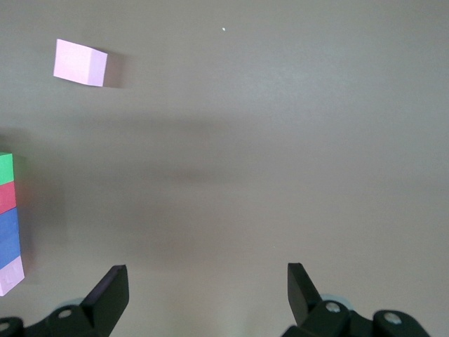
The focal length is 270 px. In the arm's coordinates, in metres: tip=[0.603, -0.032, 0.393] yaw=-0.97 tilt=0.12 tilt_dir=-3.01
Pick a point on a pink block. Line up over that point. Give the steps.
Pink block: at (80, 63)
Spot straight below the gripper: (229, 154)
Error right in the picture ≈ -0.251 m
Error up in the picture ≈ 0.171 m
Picture right, in the arm's axes = (cos(yaw), sin(yaw)) = (cos(-0.97), sin(-0.97)) = (0.565, -0.825)
Picture up, in the arm's axes = (-sin(yaw), cos(yaw)) = (0.825, 0.565)
Move = error right × picture right + error up × picture up = -0.251 × (0.565, -0.825) + 0.171 × (0.825, 0.565) = (-0.001, 0.304) m
Goal = tip + move = (0.603, -0.032) + (-0.001, 0.304) = (0.602, 0.272) m
Length of the move = √((-0.001)² + 0.304²) = 0.304 m
Already lined up (within 0.02 m)? 0.304 ≥ 0.02, so no
